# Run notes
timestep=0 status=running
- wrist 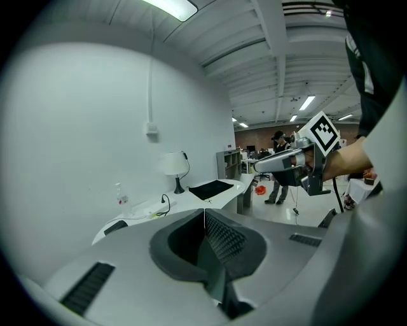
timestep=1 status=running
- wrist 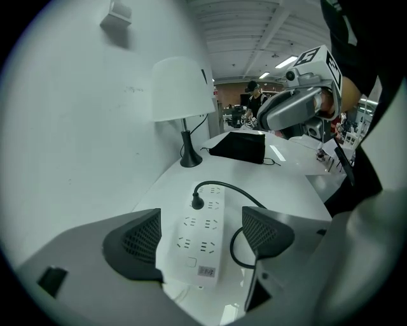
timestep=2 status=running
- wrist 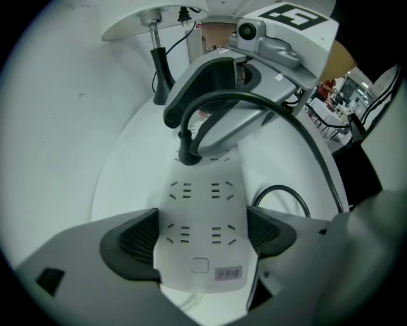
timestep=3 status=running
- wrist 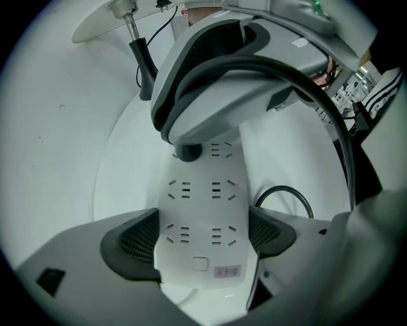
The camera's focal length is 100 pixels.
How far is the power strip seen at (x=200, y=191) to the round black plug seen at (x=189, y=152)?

My estimate is 0.04 m.

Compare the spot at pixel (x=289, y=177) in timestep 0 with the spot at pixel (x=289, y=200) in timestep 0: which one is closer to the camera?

That's the spot at pixel (x=289, y=177) in timestep 0.

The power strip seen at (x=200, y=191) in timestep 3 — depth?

About 0.10 m from the camera.

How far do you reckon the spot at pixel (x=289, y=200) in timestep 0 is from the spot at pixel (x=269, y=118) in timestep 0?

4.03 m or so.

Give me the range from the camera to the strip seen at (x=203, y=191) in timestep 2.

Roughly 0.10 m from the viewpoint.

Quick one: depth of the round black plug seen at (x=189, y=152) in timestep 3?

Looks like 0.11 m.

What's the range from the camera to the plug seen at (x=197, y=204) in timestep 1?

Estimated at 0.20 m.

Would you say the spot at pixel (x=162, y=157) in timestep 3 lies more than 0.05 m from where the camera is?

yes

